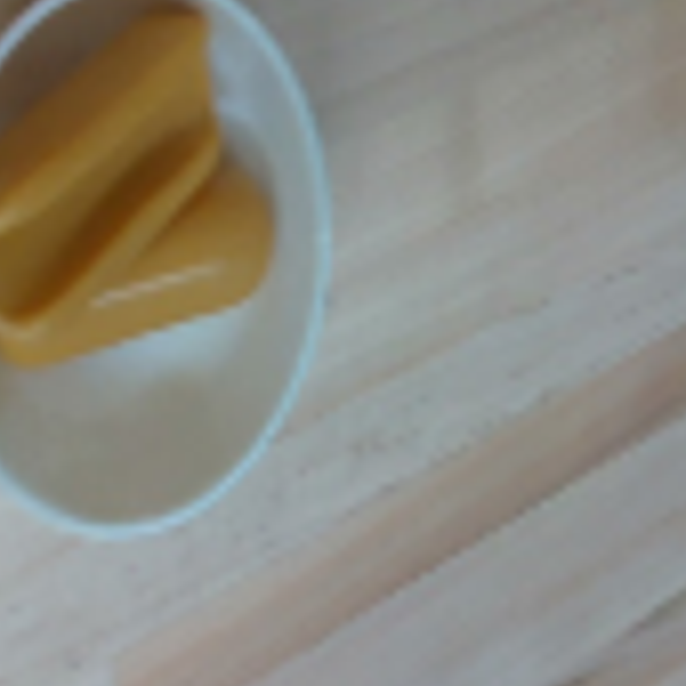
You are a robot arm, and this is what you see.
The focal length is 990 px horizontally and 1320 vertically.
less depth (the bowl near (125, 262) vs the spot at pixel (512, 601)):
the bowl near (125, 262)
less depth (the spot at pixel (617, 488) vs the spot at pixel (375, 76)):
the spot at pixel (375, 76)
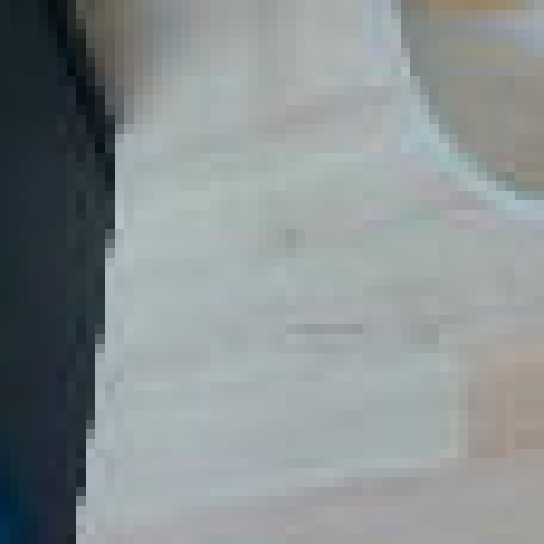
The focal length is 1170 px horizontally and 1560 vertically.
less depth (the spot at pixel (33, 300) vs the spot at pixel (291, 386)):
the spot at pixel (33, 300)
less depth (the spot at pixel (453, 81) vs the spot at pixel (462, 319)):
the spot at pixel (453, 81)
